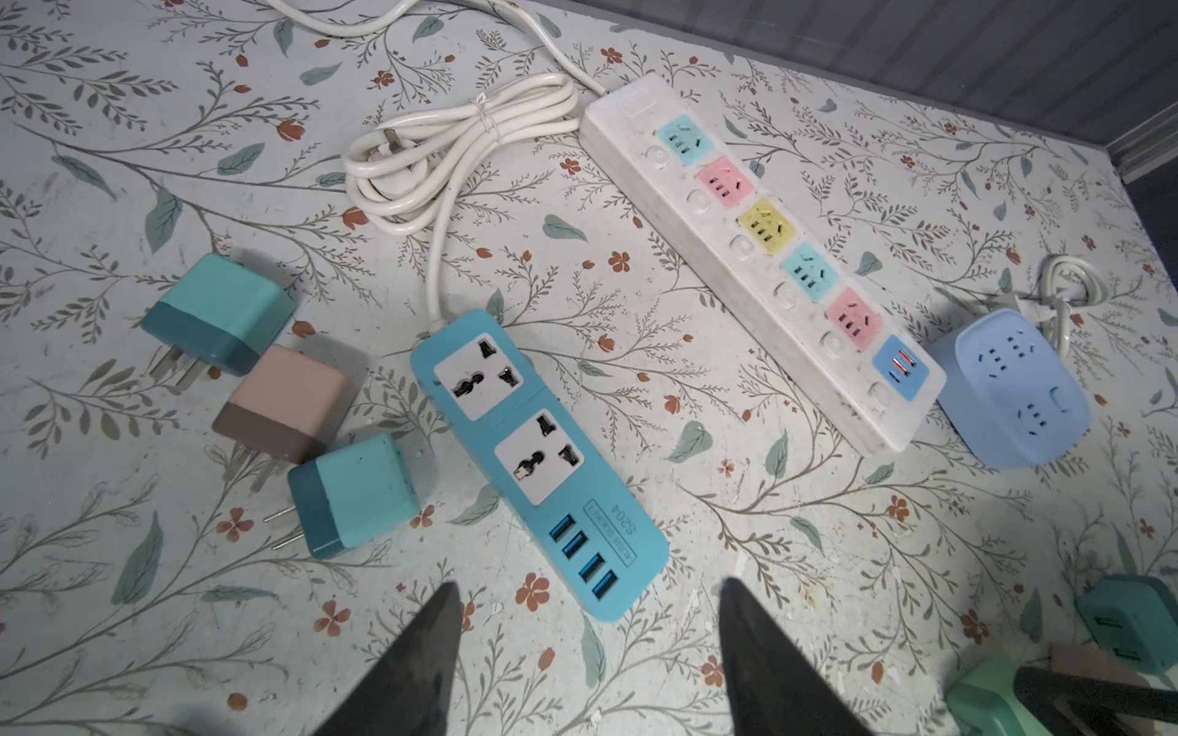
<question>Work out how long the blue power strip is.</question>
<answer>about 16 centimetres</answer>
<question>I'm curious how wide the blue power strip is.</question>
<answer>about 5 centimetres</answer>
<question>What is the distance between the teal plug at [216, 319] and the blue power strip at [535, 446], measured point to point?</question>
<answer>about 16 centimetres</answer>
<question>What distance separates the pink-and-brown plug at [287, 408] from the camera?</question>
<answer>about 19 centimetres</answer>
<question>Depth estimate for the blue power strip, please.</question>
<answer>about 21 centimetres</answer>
